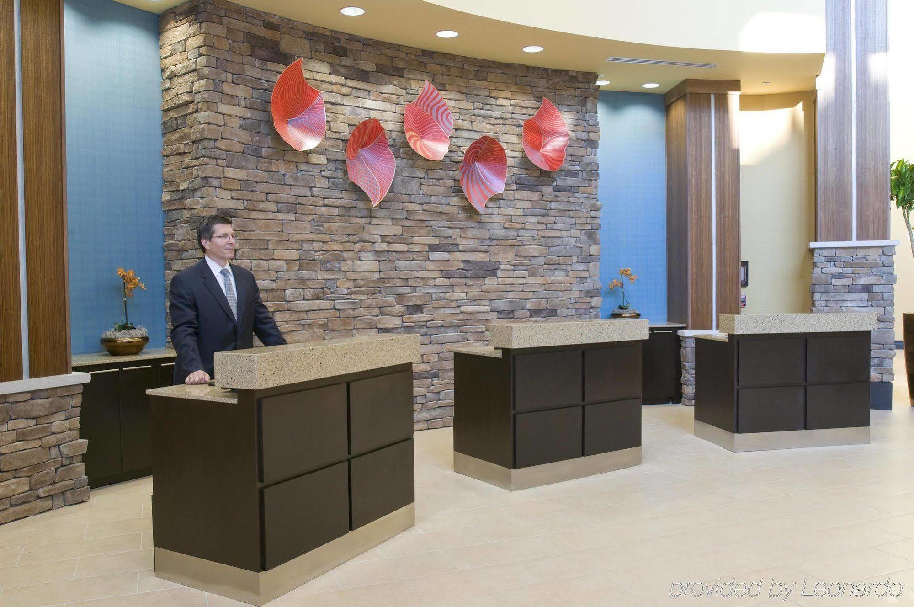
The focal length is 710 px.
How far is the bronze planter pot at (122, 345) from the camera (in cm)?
491.0
